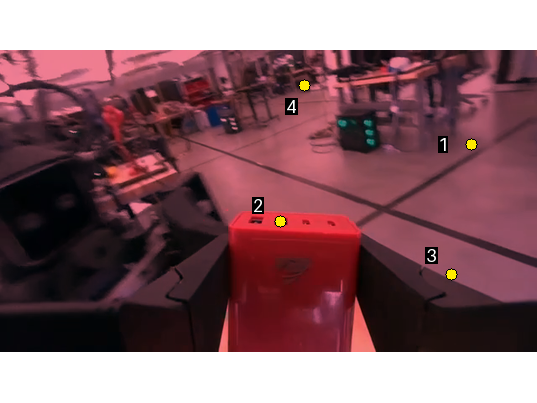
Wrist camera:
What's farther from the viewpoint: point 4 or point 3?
Probably point 4.

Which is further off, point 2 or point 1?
That's point 1.

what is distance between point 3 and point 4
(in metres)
That's roughly 5.36 meters.

